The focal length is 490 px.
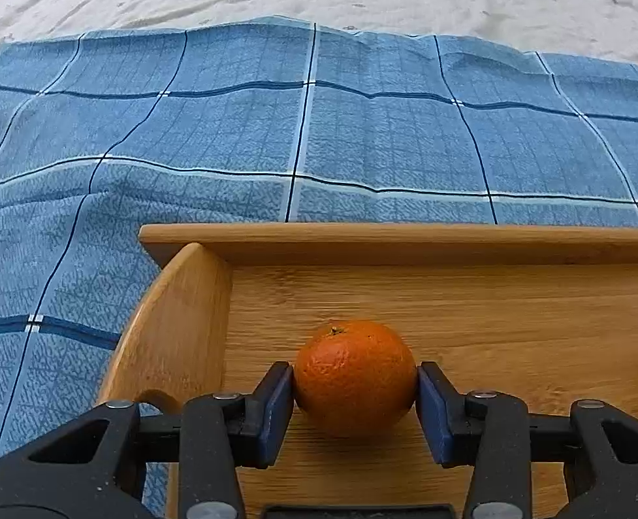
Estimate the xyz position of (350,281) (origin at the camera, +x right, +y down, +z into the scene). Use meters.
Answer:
(0.014, 0.010, 0.213)

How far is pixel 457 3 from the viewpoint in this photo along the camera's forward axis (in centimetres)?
52.7

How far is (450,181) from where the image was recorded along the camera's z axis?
26.6 centimetres

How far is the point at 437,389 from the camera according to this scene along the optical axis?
0.117m

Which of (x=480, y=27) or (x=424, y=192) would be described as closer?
(x=424, y=192)

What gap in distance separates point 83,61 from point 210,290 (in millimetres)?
287

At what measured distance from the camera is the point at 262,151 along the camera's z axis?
27.4 centimetres

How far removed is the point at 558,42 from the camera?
468 mm

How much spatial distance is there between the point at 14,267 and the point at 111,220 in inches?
2.32

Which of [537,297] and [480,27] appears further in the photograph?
[480,27]

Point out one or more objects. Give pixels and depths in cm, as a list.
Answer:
- wooden tray (458, 244): 21.3 cm
- mandarin (354, 376): 13.7 cm

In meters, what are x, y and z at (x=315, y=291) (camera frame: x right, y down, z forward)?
(-0.001, 0.014, 0.210)

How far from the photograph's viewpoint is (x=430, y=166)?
0.273 metres

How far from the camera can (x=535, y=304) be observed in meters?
0.205

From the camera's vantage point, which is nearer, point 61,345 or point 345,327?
point 345,327

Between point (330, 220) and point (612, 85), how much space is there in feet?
1.063

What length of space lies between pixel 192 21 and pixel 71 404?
42.9cm

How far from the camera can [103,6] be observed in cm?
53.0
